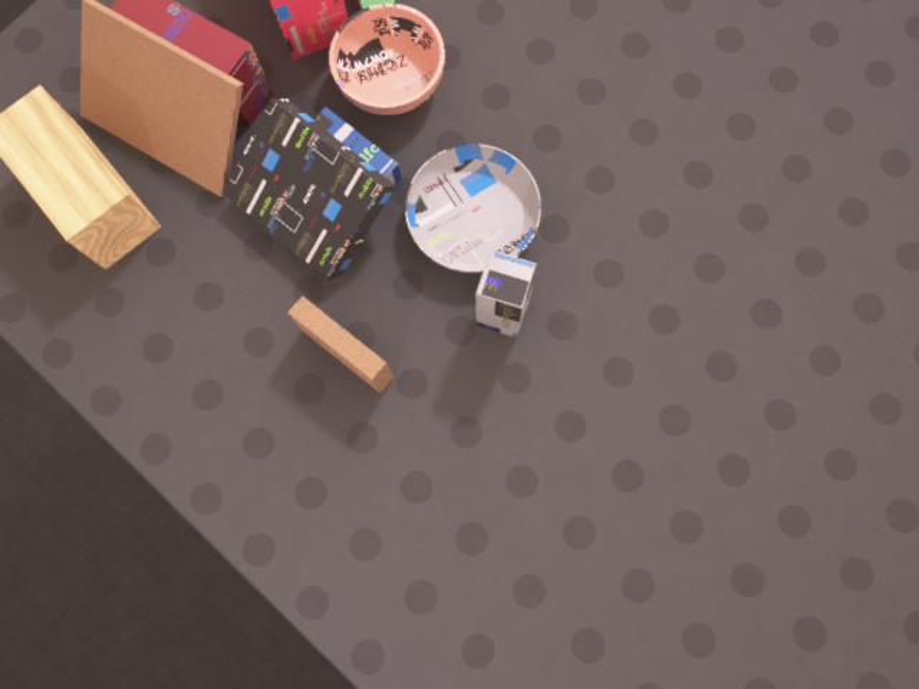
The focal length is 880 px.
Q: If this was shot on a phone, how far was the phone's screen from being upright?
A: 77 degrees.
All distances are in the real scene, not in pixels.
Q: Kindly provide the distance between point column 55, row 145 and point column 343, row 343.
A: 27.4 cm.
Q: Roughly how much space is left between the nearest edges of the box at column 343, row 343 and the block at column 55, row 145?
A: 15.2 cm.
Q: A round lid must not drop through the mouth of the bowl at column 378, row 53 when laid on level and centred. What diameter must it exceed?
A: 8.8 cm.
